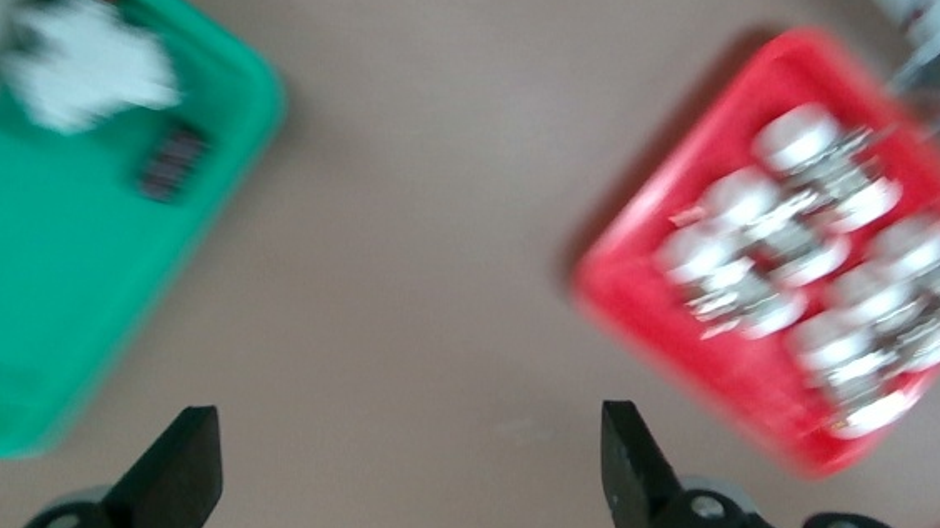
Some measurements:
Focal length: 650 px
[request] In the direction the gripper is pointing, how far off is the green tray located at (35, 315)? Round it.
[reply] ~11 inches
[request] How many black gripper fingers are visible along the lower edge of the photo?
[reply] Two gripper fingers
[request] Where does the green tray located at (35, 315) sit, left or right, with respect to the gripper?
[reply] Left
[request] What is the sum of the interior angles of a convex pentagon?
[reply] The interior angles of a convex pentagon sum to 540 degrees.
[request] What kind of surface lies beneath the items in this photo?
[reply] The items rest on a plain, smooth, brownish-grey surface.
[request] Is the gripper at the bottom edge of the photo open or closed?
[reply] Open
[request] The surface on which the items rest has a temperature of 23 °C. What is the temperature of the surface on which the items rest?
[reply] The temperature of the surface is 23 °C.
